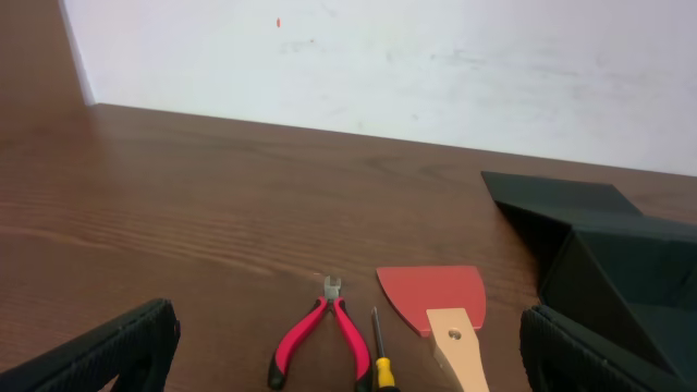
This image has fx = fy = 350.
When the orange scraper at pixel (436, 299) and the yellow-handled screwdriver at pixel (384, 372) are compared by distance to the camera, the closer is the yellow-handled screwdriver.
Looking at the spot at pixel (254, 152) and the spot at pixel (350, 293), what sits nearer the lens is the spot at pixel (350, 293).
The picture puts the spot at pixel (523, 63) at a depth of 0.520 m.
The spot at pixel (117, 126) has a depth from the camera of 0.595 m.
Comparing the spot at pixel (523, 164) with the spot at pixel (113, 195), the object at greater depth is the spot at pixel (523, 164).
